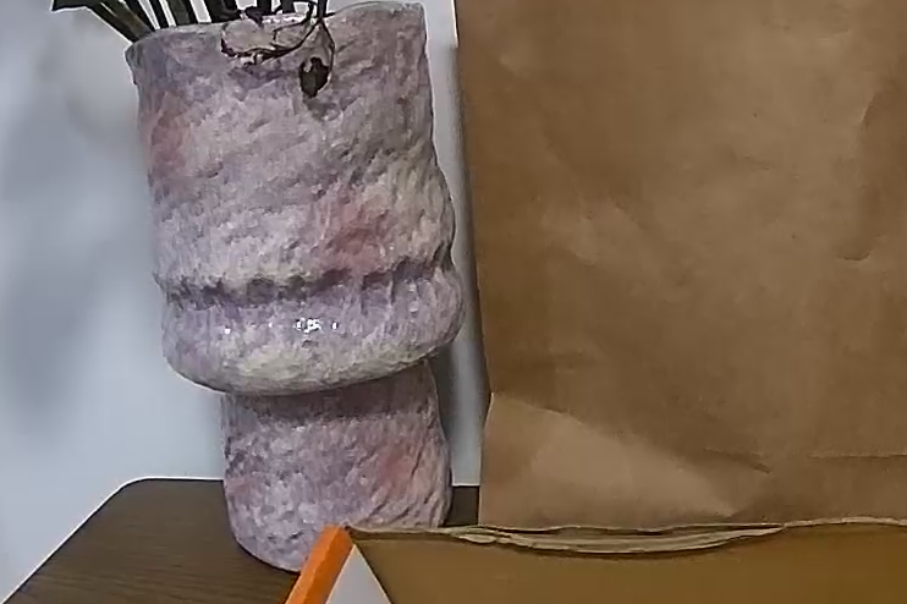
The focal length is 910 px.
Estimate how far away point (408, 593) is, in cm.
30.8
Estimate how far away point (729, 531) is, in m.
0.287
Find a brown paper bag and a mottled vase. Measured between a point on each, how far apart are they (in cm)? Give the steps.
Brown paper bag: at (705, 141), depth ≈ 34.5 cm
Mottled vase: at (311, 289), depth ≈ 33.9 cm
Offset across the image ≈ 16.7 cm
Depth offset = 34.5 − 33.9 = 0.6 cm
Straight-line distance = √(offset across the image² + depth offset²) = √(16.7² + 0.6²) = 16.7 cm
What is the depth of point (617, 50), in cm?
34.8
